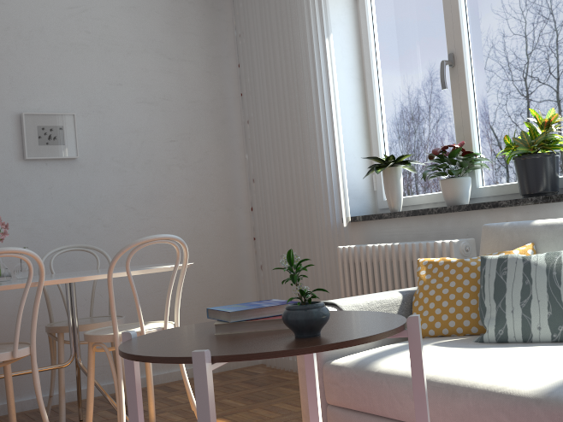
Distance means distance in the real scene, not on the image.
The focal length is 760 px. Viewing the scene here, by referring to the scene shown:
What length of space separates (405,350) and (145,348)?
3.93ft

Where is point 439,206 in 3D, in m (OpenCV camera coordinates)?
(0.83, -0.02, 3.99)

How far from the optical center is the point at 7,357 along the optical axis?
2.96 metres

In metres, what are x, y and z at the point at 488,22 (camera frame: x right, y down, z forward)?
(1.01, -0.92, 3.67)

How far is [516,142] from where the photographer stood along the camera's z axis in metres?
3.18

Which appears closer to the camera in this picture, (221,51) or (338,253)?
(338,253)

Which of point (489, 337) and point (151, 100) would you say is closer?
point (489, 337)

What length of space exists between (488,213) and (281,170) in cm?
163

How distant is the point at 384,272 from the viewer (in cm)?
372

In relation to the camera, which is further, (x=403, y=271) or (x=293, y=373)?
(x=293, y=373)

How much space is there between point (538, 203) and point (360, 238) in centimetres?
126

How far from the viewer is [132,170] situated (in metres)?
4.82

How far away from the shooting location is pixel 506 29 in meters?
3.58

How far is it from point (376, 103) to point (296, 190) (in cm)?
72

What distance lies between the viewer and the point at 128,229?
4.78m

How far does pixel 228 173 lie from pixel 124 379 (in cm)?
177

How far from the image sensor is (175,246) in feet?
10.8

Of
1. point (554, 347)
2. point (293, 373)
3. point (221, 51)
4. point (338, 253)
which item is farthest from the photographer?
point (221, 51)

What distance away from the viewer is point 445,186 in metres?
3.65

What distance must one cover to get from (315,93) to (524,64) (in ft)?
4.13

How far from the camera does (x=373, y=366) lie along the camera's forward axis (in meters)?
2.40

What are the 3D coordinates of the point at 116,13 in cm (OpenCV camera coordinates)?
(-105, -126, 484)

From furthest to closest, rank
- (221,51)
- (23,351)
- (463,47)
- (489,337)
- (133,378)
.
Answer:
(221,51), (463,47), (23,351), (489,337), (133,378)
